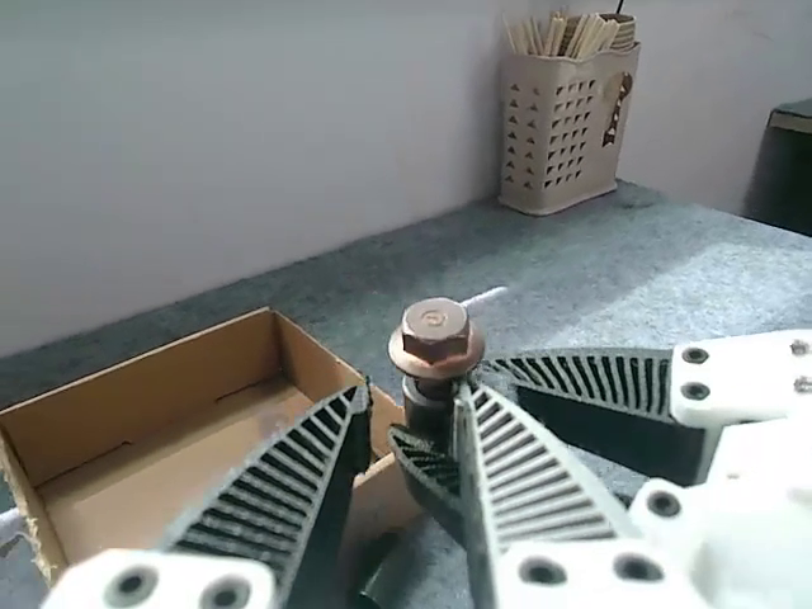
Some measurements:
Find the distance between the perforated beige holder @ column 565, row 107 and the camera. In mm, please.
approx. 553 mm
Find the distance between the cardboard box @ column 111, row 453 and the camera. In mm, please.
approx. 321 mm
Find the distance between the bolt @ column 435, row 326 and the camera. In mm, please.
approx. 125 mm
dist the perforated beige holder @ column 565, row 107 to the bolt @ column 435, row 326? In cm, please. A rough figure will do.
approx. 49 cm
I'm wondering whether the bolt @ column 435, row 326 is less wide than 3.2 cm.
yes
